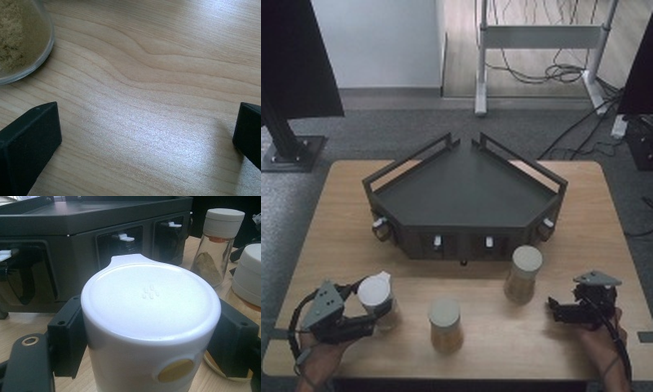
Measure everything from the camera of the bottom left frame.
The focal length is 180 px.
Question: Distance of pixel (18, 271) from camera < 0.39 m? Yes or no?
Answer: yes

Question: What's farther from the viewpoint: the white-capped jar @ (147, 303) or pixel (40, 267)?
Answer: pixel (40, 267)

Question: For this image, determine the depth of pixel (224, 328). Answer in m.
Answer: 0.076 m

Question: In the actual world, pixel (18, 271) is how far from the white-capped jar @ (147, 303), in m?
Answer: 0.192 m

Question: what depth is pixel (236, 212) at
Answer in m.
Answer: 0.299 m

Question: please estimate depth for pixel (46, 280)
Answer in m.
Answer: 0.229 m

